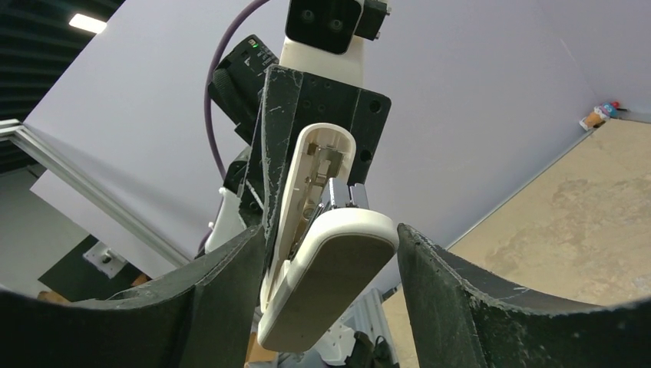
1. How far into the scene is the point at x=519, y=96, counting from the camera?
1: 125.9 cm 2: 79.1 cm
2
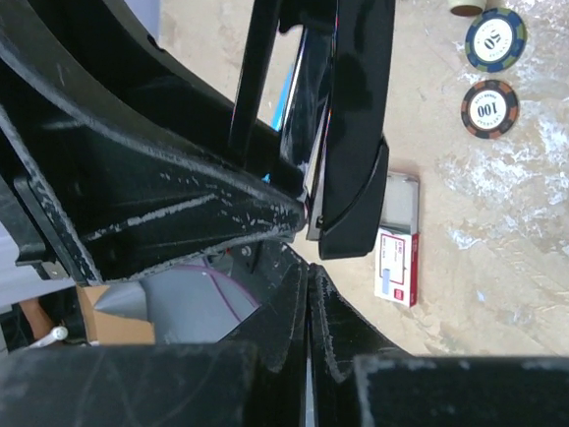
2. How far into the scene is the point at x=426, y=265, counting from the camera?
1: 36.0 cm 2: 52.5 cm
1
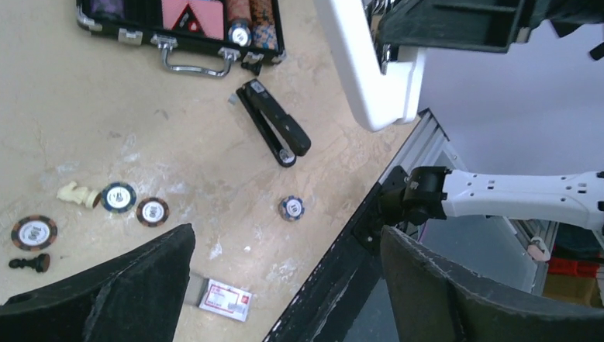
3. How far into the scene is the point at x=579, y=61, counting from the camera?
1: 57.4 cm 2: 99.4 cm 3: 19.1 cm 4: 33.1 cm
1
